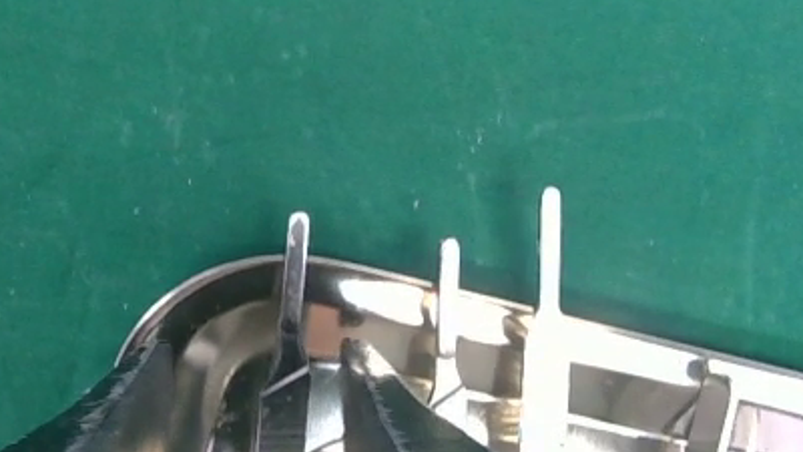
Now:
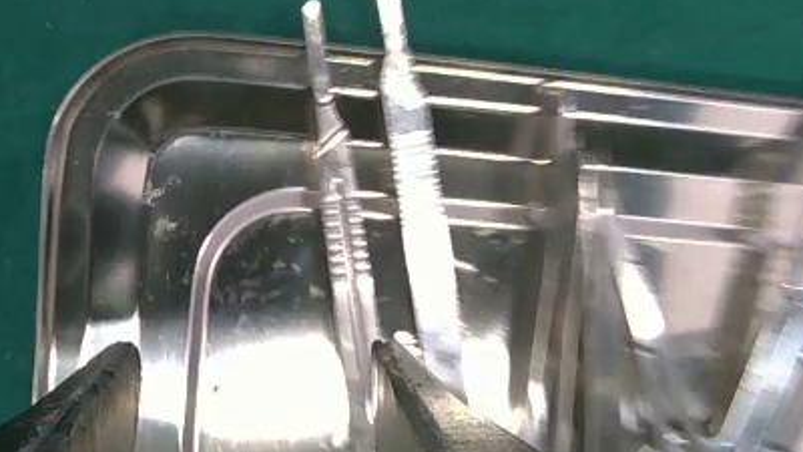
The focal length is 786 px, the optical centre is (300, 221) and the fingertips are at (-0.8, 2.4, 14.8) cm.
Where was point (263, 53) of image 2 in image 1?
[385, 284]
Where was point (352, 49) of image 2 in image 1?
[493, 299]
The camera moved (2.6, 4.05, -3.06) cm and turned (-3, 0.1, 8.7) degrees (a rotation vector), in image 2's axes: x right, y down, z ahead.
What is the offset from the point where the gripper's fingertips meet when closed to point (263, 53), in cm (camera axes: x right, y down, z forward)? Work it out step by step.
Match in image 1: (385, 284)
Lens distortion: small
Without the rotation = (385, 284) rotated by (3, -0.1, -8.7) degrees = (389, 229)
Parallax in y = 229 - 53 = 176 px
Pixels from centre = 229 - 221 = 8 px
Depth = (focal length * move down - pixels from centre * move ahead) / parallax = (786 * 4.05 - 8 * (-3.06)) / 176 = (3183.3 - (-24.48)) / 176 = 3207.78 / 176 = 18.2 cm
Right of the camera = (x - centre x) * depth / focal length = (263 - 300) * 18.2 / 786 = -0.9 cm
Down from the camera = (y - centre y) * depth / focal length = (53 - 221) * 18.2 / 786 = -3.9 cm
Offset = (right, down, depth) - fingertips = (-0.9, -3.9, 18.2) - (-0.8, 2.4, 14.8) = (-0.1, -6.3, 3.4) cm
Between the fingers? no
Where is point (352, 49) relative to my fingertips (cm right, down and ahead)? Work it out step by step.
Match in image 1: (493, 299)
Lens distortion: small
Without the rotation = (493, 299) rotated by (3, -0.1, -8.7) degrees = (497, 228)
Parallax in y = 228 - 49 = 179 px
Pixels from centre = 228 - 221 = 7 px
Depth = (focal length * move down - pixels from centre * move ahead) / parallax = (786 * 4.05 - 7 * (-3.06)) / 179 = (3183.3 - (-21.42)) / 179 = 3204.72 / 179 = 17.9 cm
Right of the camera = (x - centre x) * depth / focal length = (352 - 300) * 17.9 / 786 = 1.2 cm
Down from the camera = (y - centre y) * depth / focal length = (49 - 221) * 17.9 / 786 = -3.9 cm
Offset = (right, down, depth) - fingertips = (1.2, -3.9, 17.9) - (-0.8, 2.4, 14.8) = (2.0, -6.3, 3.1) cm
Between the fingers? no
